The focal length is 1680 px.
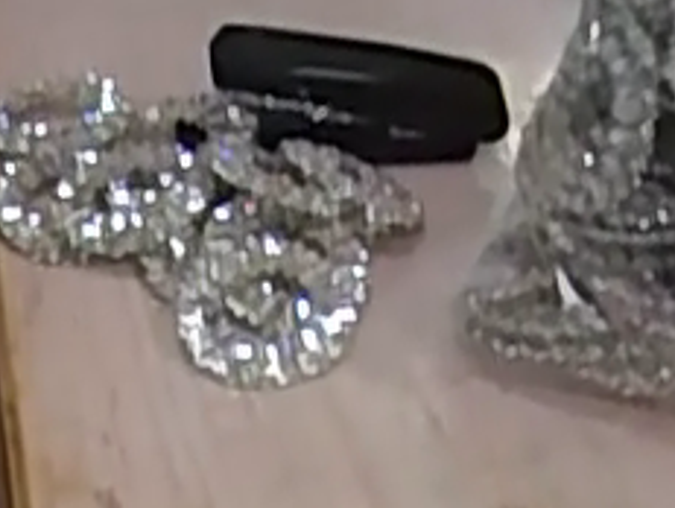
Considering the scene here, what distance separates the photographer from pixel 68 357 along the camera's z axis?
0.53 meters

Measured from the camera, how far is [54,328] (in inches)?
21.35

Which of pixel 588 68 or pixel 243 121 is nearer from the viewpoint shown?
pixel 588 68

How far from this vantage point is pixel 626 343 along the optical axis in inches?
20.43

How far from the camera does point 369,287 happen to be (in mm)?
561

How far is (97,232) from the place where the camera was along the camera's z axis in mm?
564

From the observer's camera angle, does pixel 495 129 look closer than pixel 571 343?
No

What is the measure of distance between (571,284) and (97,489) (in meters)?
0.15

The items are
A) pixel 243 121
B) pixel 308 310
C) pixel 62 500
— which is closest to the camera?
pixel 62 500

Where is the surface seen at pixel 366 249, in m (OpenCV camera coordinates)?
(0.010, -0.002, 0.573)

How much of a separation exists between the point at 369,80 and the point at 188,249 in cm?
11.0

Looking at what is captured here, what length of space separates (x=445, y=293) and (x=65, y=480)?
0.15 m

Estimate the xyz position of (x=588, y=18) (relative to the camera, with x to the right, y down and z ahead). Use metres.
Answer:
(0.076, -0.071, 0.516)

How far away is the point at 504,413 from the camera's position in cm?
53.4

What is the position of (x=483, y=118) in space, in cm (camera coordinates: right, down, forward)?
(5.4, -5.1, 63.4)

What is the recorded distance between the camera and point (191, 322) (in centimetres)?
53.7

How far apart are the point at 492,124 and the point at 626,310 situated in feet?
0.47

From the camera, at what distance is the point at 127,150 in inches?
23.54

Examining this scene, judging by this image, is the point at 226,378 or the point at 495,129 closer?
the point at 226,378

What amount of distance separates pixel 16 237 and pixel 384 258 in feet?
0.41

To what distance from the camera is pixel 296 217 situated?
563mm

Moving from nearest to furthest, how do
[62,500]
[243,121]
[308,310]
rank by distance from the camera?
[62,500]
[308,310]
[243,121]

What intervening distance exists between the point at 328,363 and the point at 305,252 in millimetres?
40
